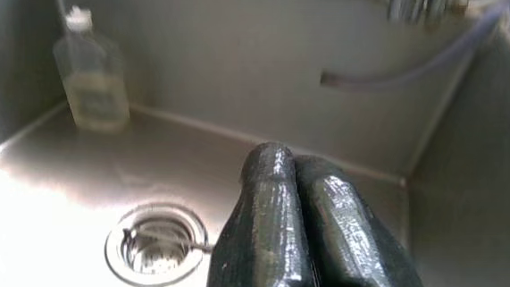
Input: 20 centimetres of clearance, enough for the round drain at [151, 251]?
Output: Yes
